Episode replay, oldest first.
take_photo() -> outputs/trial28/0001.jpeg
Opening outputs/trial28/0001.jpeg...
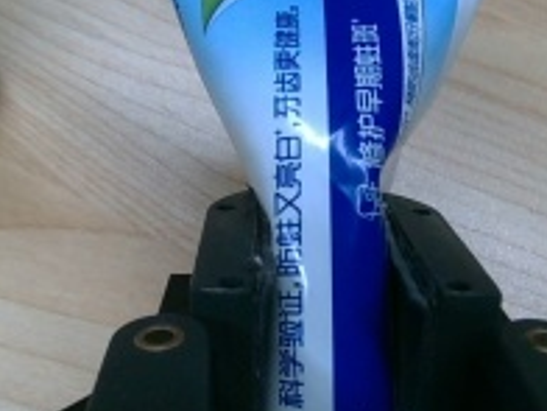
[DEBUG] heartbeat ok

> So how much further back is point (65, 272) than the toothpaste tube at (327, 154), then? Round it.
about 6 cm
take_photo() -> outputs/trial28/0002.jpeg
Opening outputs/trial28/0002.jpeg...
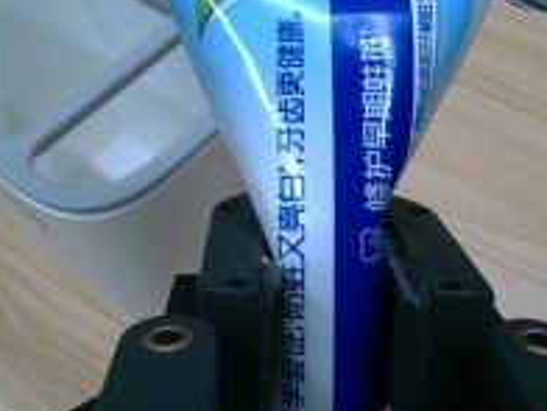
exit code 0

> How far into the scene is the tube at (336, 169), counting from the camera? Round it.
about 8 cm
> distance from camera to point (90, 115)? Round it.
about 17 cm
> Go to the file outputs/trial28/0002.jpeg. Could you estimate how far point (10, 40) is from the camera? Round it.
about 20 cm
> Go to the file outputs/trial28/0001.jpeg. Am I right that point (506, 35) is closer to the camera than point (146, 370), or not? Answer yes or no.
no
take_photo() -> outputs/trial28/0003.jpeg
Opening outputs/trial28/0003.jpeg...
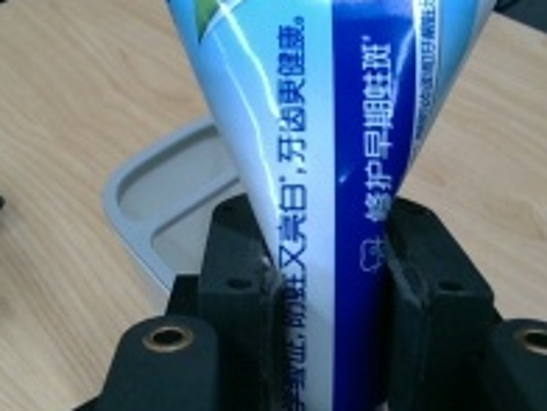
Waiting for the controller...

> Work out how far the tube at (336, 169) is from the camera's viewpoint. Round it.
about 8 cm
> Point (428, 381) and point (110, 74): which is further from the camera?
point (110, 74)
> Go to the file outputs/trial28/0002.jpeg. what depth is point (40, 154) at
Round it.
about 16 cm
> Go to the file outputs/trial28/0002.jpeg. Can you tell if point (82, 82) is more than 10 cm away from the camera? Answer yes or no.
yes
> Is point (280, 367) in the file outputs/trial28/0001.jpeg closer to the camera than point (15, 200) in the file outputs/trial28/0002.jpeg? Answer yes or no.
yes
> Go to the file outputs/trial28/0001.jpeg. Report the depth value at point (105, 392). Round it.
about 6 cm
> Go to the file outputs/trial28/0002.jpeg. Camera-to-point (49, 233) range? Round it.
about 19 cm
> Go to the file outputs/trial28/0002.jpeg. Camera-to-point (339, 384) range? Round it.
about 9 cm
